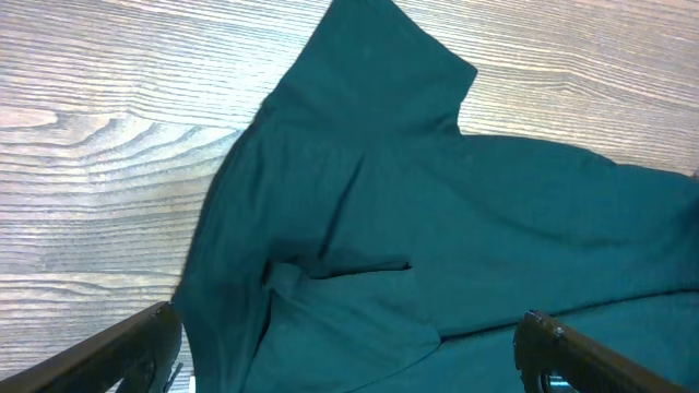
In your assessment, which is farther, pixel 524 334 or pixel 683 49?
pixel 683 49

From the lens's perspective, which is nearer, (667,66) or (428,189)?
(428,189)

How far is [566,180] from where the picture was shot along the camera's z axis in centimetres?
39.5

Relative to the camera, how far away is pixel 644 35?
0.433m

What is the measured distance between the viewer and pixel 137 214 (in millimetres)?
281

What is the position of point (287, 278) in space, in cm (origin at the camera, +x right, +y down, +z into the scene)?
(-5.5, 7.1, 30.8)

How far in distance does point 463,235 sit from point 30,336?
37.4cm

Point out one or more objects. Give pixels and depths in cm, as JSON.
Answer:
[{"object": "shirt", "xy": [437, 218], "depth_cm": 35.5}]

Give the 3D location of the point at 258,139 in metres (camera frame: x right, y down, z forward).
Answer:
(-0.078, -0.049, 0.299)

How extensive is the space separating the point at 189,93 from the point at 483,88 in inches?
11.16

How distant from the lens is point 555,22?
394 millimetres

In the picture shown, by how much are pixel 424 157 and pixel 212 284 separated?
0.223m

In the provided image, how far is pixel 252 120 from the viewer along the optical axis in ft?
0.998

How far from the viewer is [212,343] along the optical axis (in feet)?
0.945

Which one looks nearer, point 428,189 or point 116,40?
point 116,40

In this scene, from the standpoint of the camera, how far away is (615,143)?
422 millimetres

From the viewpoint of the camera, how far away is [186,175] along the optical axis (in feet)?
0.954

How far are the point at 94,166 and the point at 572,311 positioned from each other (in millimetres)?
495
